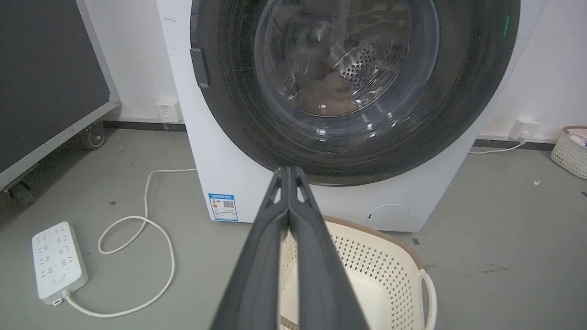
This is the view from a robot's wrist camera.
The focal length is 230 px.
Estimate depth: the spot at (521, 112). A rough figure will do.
Approx. 97 cm.
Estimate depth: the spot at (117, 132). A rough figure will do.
Approx. 114 cm.
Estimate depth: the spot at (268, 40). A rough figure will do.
Approx. 39 cm.
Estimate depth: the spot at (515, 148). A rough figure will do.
Approx. 107 cm.
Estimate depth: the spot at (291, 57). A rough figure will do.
Approx. 42 cm.
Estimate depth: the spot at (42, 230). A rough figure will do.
Approx. 66 cm.
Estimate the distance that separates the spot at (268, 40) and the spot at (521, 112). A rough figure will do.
Approx. 124 cm.
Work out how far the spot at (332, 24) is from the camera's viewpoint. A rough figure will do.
Approx. 38 cm.
